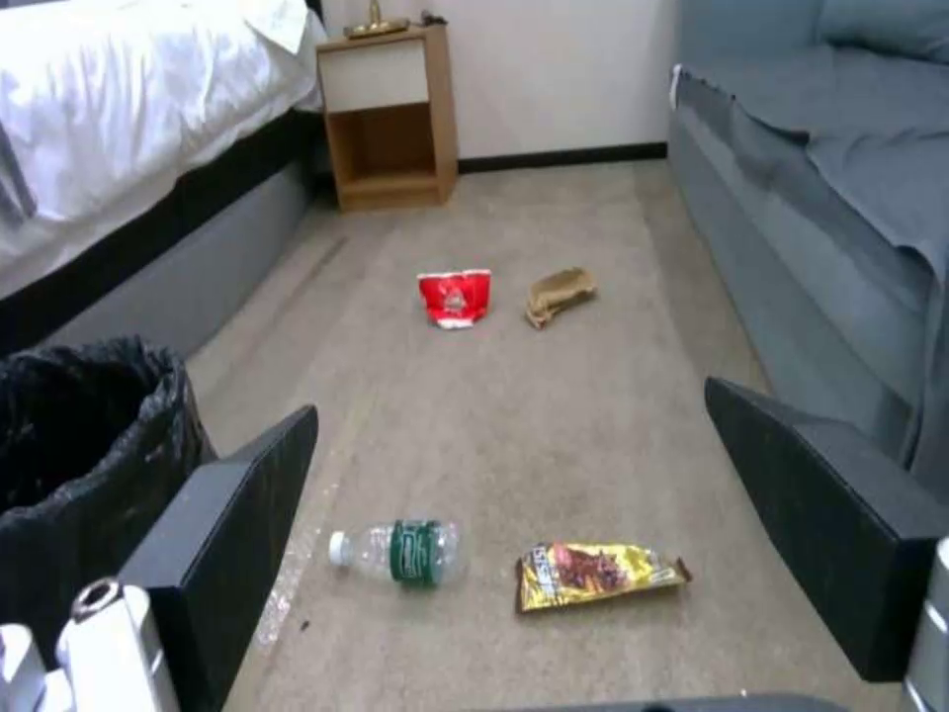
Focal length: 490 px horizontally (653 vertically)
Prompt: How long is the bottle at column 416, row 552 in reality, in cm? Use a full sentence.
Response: Tip to tip, the bottle at column 416, row 552 measures about 17.5 centimetres.

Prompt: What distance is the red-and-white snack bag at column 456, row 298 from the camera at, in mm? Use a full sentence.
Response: The red-and-white snack bag at column 456, row 298 has a depth from the camera of 1108 millimetres.

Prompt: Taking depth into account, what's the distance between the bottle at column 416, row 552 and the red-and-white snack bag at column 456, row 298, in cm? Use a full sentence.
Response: Between the bottle at column 416, row 552 and the red-and-white snack bag at column 456, row 298, the distance is 57.7 centimetres.

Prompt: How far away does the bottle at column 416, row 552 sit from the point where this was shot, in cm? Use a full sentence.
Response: The bottle at column 416, row 552 lies at roughly 60.3 centimetres from the camera.

